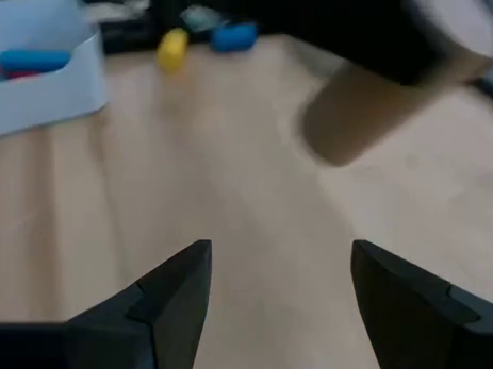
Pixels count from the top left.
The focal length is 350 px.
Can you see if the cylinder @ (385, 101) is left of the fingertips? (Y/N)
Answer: N
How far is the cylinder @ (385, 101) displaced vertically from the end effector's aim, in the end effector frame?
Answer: Jog 4.6 centimetres up.
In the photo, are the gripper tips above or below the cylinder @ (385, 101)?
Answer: The gripper tips appear below the cylinder @ (385, 101) in the photo.
